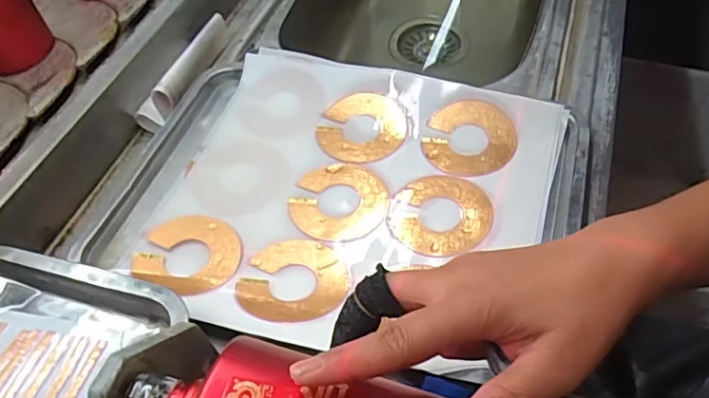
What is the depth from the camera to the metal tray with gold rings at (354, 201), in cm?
46.5
